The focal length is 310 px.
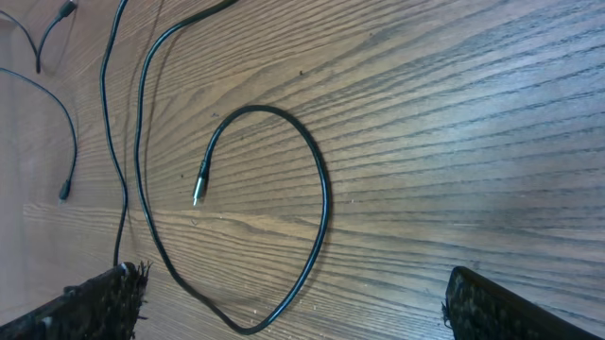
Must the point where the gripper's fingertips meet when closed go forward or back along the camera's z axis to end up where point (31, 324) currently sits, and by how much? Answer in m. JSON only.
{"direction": "back", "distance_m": 0.036}

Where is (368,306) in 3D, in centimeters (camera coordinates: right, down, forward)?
(4.5, 9.2, 20.3)

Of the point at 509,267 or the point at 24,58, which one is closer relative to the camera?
the point at 509,267

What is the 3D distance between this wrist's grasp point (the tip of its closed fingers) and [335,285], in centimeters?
13.3

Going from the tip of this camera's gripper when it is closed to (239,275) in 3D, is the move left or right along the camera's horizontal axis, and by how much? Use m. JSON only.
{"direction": "left", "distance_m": 0.053}

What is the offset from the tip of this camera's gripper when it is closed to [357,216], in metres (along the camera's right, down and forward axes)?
(0.039, -0.003, 0.110)

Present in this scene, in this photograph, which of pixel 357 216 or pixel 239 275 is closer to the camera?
pixel 357 216

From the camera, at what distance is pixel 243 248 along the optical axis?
269mm

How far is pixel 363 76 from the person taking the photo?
198 mm

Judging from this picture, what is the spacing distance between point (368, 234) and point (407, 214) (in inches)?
1.18

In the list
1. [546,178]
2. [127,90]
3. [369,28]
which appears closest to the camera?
[546,178]

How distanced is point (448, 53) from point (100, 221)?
1.566 ft

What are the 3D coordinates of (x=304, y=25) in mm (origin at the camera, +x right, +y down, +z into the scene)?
(4, -105, 223)

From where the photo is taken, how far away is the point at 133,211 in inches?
14.99

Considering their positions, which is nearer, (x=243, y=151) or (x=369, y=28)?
(x=369, y=28)

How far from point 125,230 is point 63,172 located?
0.740 ft

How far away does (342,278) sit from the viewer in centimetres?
21.3

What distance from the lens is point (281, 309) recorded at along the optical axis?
0.779 ft

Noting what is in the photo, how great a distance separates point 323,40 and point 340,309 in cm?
18.9

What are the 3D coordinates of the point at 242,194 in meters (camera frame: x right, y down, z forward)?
(-0.050, 0.022, 0.267)

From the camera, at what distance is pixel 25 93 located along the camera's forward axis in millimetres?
622

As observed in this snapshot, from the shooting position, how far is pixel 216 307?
0.294 metres

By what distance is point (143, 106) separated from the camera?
358 millimetres

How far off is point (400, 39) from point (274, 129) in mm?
111

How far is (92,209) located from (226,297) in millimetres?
300

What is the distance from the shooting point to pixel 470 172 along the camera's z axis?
0.541 ft

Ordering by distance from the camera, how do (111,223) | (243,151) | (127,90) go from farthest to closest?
(111,223) → (127,90) → (243,151)
